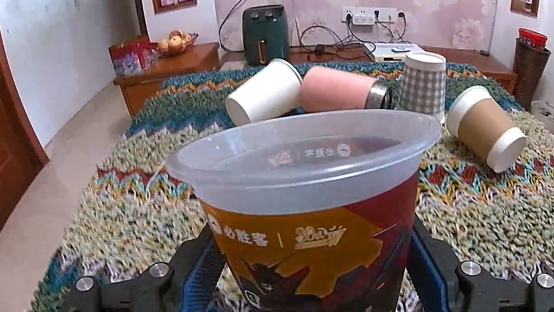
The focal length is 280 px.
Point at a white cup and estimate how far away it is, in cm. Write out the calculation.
Position in the image: (264, 96)
Endpoints: (234, 123), (298, 72)
Apparent size = sqrt((298 - 234)**2 + (123 - 72)**2) = 82 px
True size ~ 10.1 cm
Depth = focal length * true size / apparent size = 280 * 10.1 / 82 = 34.5 cm
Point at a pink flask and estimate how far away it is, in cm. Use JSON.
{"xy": [343, 88], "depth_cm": 31.6}
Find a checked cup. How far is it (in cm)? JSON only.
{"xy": [424, 81], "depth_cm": 31.0}
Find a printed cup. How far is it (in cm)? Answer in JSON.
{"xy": [311, 246], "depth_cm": 6.6}
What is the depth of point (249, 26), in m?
1.229
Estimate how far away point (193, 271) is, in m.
0.074
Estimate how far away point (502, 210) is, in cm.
21.9
